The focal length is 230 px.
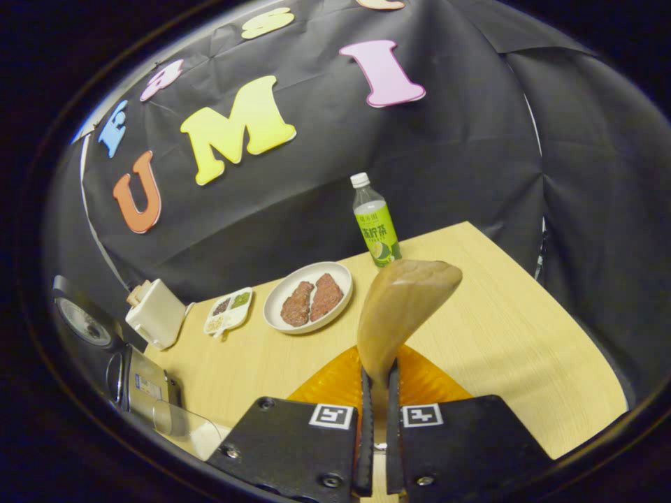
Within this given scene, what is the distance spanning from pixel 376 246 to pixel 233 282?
1.888 ft

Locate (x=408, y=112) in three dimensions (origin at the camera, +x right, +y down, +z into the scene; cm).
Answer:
(18.3, -44.3, 49.0)

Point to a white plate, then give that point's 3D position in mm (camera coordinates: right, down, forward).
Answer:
[308,298], at (-57, 110, 455)

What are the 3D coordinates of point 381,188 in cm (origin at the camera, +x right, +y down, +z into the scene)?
(12.3, -19.8, 59.4)

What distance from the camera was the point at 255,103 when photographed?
1.659ft

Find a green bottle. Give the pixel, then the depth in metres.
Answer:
(374,224), 0.385 metres

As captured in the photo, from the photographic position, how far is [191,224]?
656 mm

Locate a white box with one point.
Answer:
(156, 314)

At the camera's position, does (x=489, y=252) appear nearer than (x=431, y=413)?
No

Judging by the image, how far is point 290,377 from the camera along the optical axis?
29.6 cm

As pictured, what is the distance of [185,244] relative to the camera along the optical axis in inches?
26.95

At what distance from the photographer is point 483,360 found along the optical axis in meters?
0.192

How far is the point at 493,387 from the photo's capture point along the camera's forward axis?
0.506 ft

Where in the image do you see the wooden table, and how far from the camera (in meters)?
(516, 335), 0.193 meters

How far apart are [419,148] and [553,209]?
548 millimetres

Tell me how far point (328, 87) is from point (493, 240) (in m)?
0.773

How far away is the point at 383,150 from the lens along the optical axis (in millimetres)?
547

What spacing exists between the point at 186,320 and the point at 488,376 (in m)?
0.812

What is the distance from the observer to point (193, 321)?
23.02 inches

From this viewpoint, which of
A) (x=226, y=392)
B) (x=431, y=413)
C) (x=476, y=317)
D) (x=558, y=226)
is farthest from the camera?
(x=558, y=226)

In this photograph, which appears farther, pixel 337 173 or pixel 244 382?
pixel 337 173

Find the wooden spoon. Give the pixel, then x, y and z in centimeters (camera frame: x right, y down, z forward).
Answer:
[404, 307], at (2.5, 2.4, 7.9)
